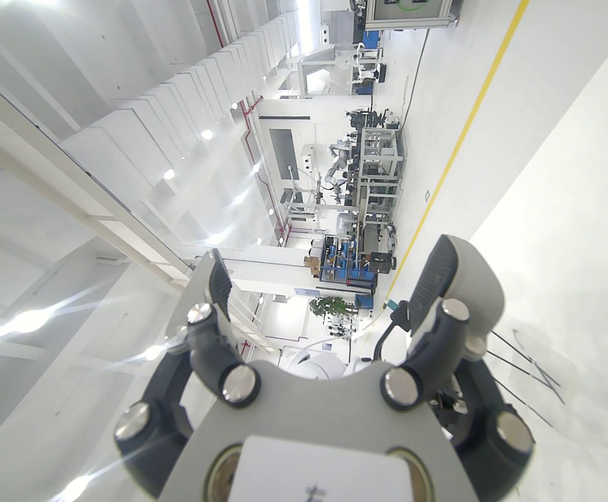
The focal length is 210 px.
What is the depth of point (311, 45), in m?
7.831
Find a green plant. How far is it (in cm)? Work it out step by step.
Pixel: (332, 305)
Opposite edges: (310, 307), (352, 304)
Apparent size = √((352 − 310)² + (307 − 304)²) = 42 px
Actual size ≈ 123.1 cm
Distance from the camera = focal length × actual size ÷ apparent size = 210 × 123.1 ÷ 42 = 615.5 cm
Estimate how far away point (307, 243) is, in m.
8.220
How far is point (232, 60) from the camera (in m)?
5.341
